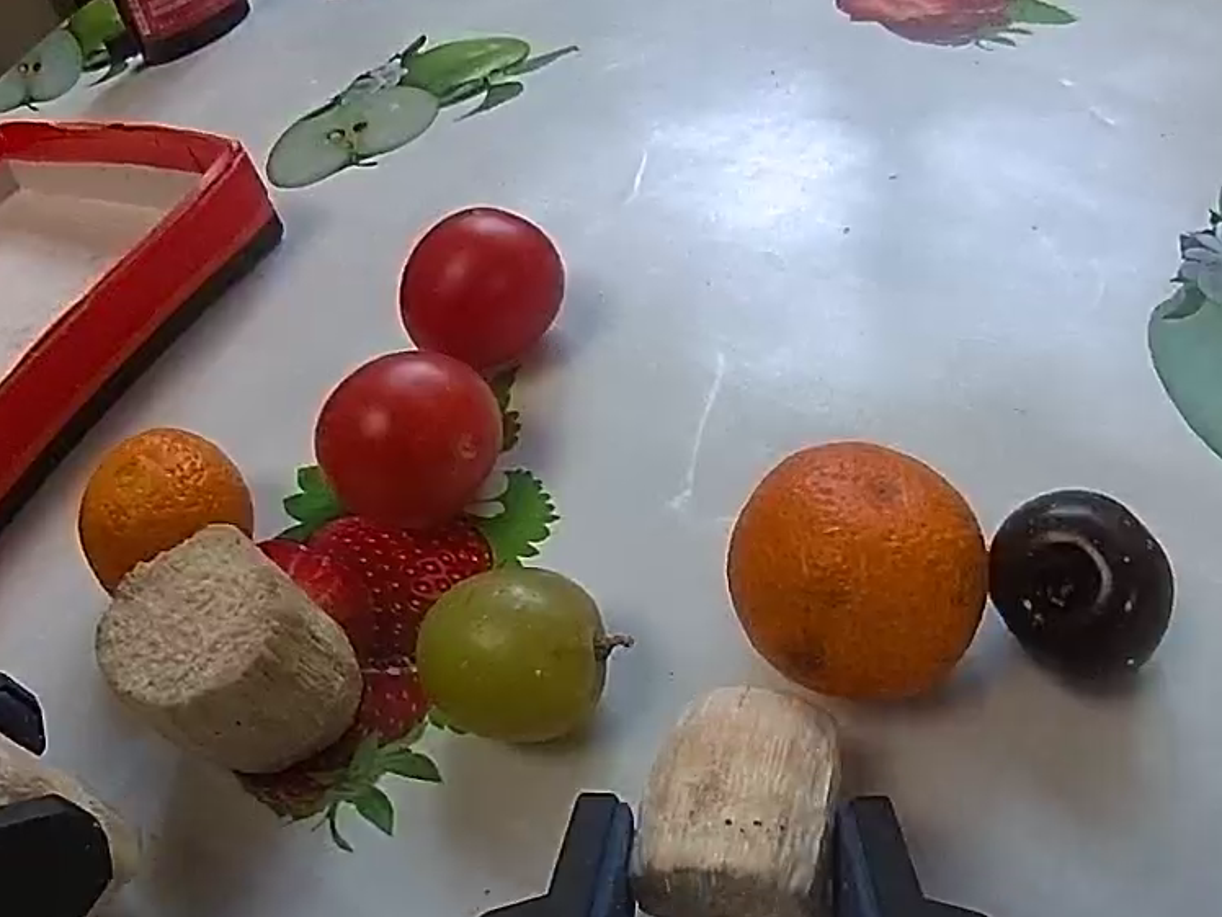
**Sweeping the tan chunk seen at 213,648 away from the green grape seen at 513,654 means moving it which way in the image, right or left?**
left

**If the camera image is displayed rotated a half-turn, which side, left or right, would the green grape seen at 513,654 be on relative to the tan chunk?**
left

